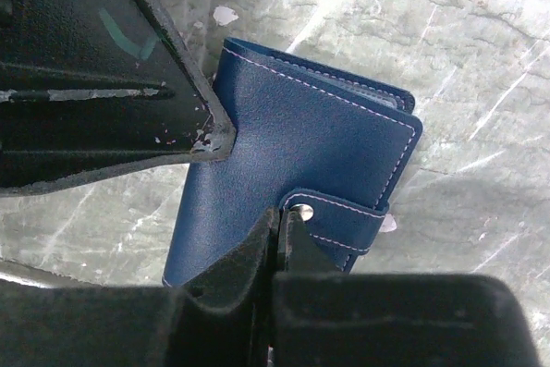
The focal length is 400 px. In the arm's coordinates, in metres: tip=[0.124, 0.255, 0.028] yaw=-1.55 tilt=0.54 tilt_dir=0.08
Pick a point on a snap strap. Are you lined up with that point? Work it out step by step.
Snap strap: at (345, 222)
Going straight down, the gripper lands at: (288, 195)
Gap right in the picture ≈ 0.024 m
Gap up in the picture ≈ -0.004 m
Picture right, in the arm's axes = (cos(yaw), sin(yaw)) = (cos(-1.55), sin(-1.55)) = (0.021, -1.000)
Picture up, in the arm's axes = (-sin(yaw), cos(yaw)) = (1.000, 0.021)
Move = gap right · picture right + gap up · picture up = 0.024 · (0.021, -1.000) + (-0.004) · (1.000, 0.021) = (-0.003, -0.024) m
Goal = tip + move = (0.124, 0.255) + (-0.003, -0.024) = (0.121, 0.231) m
Distance to move = √((-0.003)² + (-0.024)²) = 0.024 m
Lined up (within 0.02 m)? 0.024 ≥ 0.02, so no
